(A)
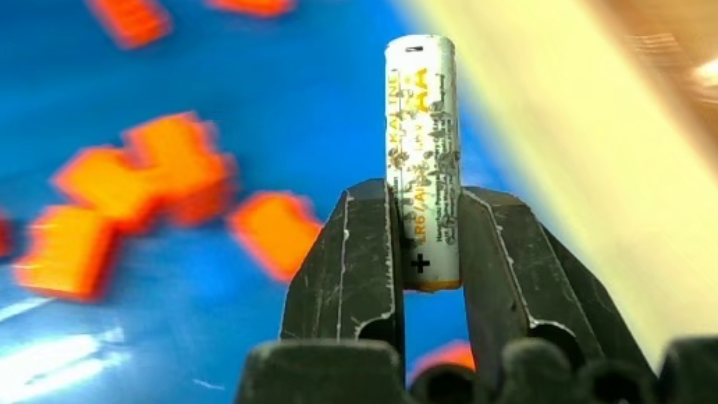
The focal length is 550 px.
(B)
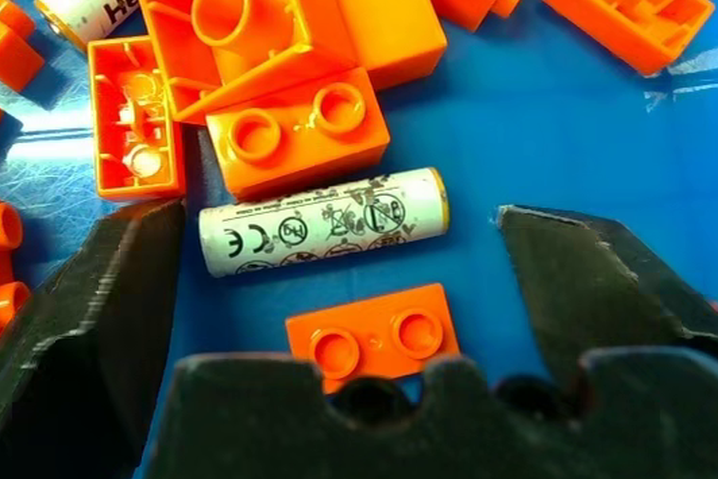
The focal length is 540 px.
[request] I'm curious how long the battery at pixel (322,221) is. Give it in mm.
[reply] 45 millimetres or so.
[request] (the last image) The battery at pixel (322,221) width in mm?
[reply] Around 12 millimetres, I'd say.
